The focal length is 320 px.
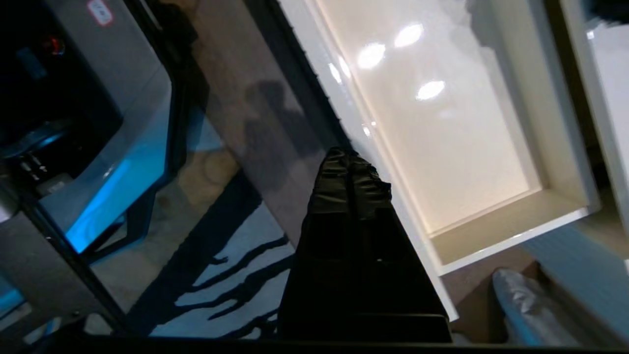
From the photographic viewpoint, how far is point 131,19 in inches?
16.24

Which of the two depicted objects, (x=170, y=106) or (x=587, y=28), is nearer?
(x=587, y=28)

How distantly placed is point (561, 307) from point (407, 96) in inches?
25.29

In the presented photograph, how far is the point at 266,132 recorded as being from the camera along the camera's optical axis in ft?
2.288

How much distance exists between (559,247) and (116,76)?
25.50 inches

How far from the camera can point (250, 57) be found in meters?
0.647

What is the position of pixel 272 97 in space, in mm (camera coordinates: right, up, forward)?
(-94, 171, 672)

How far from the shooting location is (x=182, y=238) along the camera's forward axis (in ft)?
2.579

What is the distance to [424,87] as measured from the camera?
37.8 cm

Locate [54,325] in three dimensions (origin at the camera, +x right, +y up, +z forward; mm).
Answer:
(-258, -144, 307)

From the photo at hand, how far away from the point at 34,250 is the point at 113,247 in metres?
0.284

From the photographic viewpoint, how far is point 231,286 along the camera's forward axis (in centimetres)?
83.1

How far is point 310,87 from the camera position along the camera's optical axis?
66.6 centimetres

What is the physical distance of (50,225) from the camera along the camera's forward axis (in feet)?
0.990

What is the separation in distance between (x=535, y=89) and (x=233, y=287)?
0.775m

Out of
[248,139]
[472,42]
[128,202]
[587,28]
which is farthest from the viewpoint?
[248,139]

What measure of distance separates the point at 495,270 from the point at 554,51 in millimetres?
637

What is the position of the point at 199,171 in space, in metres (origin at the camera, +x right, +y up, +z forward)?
(-0.272, 0.016, 0.730)

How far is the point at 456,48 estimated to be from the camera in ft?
1.185

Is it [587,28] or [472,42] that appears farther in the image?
[472,42]

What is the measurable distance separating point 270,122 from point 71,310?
1.567ft

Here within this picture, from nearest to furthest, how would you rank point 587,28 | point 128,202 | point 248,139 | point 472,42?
1. point 587,28
2. point 472,42
3. point 128,202
4. point 248,139
